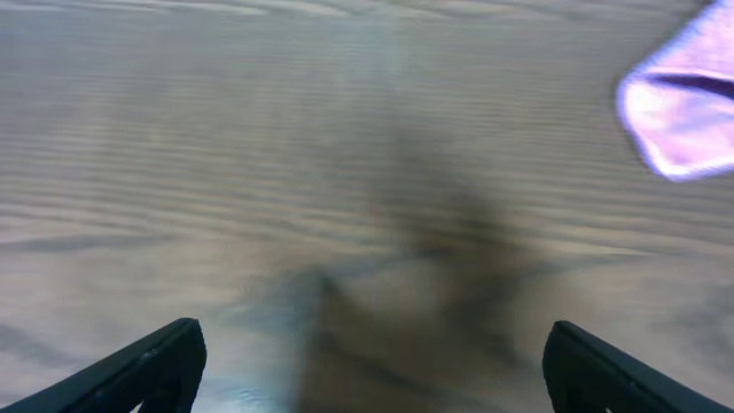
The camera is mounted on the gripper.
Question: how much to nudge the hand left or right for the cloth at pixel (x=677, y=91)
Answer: 0.19 m right.

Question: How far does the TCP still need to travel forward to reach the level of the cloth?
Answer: 0.17 m.

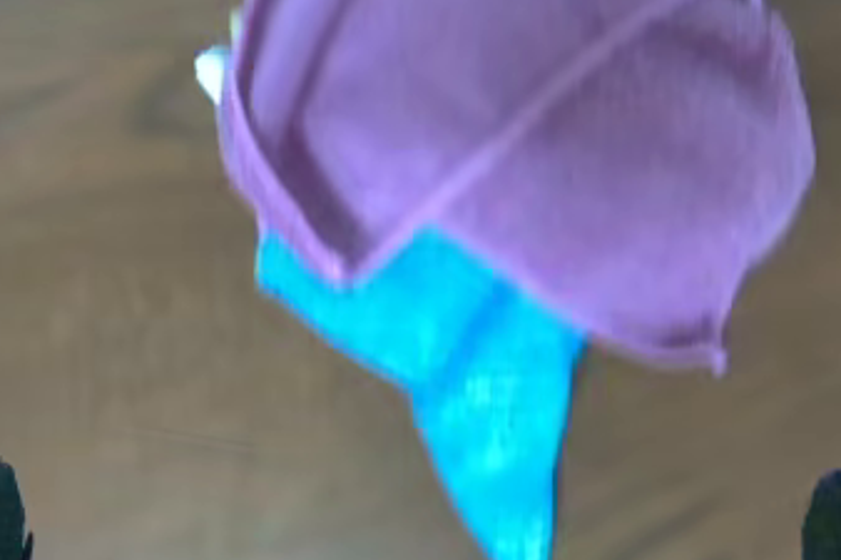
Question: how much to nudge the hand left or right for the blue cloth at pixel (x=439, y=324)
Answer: 0.01 m right.

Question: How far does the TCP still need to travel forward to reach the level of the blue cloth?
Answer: 0.16 m.

